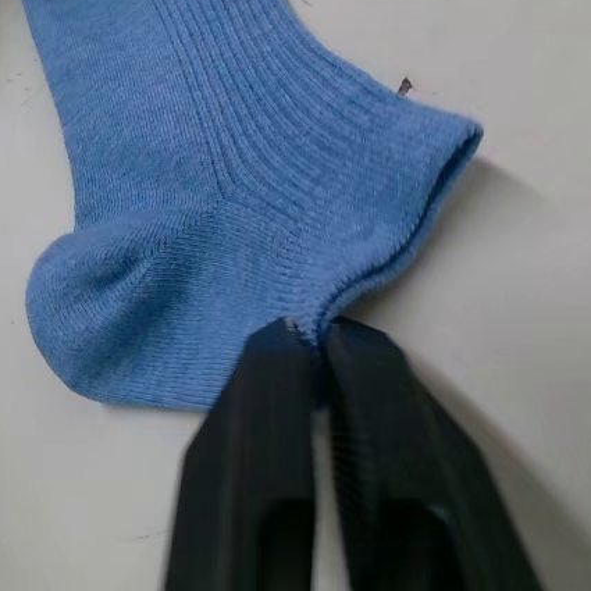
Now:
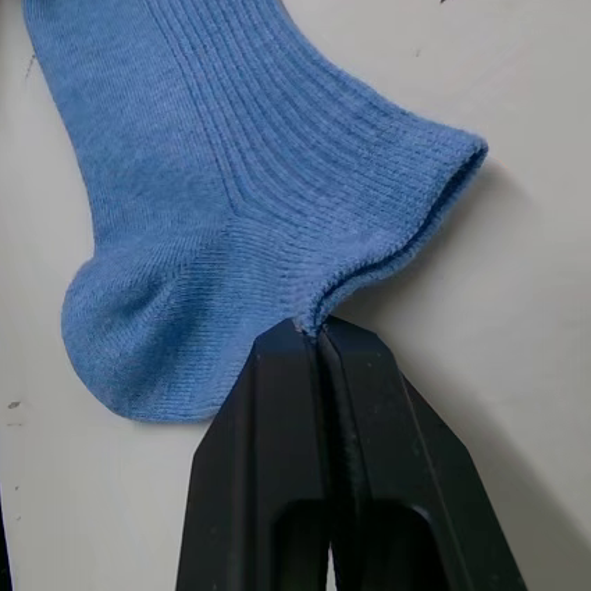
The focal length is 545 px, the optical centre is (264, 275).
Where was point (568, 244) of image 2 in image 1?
[590, 354]
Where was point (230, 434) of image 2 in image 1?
on the gripper
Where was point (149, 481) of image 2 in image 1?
out of view
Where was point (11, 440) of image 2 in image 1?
out of view
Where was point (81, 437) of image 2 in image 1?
out of view
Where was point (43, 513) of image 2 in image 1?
out of view
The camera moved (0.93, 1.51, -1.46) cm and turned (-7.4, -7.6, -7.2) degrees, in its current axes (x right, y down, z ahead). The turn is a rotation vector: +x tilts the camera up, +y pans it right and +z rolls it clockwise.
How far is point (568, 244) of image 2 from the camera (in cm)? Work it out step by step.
Match in image 1: (590, 354)
Lens distortion: small
With the camera's turn undone = (590, 354) rotated by (7.4, 7.6, 7.2) degrees = (681, 335)
Shift in x = 681 - 568 = 113 px
Pixels from centre = 681 - 264 = 417 px
Depth = (focal length * move right - pixels from centre * move ahead) / shift = (545 * 0.93 - 417 * (-1.46)) / 113 = (506.85 - (-608.82)) / 113 = 1115.67 / 113 = 9.9 cm
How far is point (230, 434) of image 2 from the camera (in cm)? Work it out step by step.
Match in image 1: it moves with the camera, so can't triangulate
Depth by eye ≈ 6.7 cm
